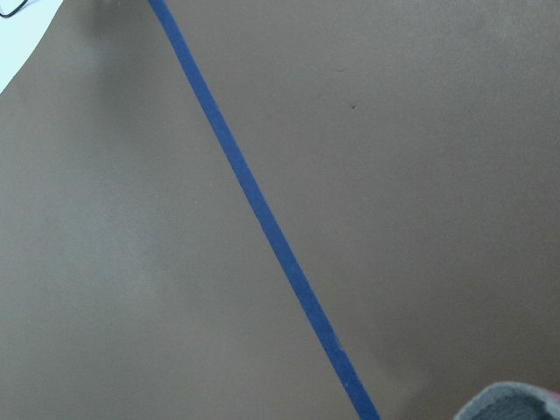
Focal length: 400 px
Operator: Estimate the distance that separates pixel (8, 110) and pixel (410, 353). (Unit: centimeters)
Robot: 38.2 cm.
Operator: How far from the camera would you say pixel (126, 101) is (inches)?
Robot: 11.4 in.
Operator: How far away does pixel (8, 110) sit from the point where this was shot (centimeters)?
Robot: 36.0 cm.
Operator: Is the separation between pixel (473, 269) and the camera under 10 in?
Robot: Yes.
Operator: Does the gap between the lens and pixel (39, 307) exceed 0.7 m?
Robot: No.
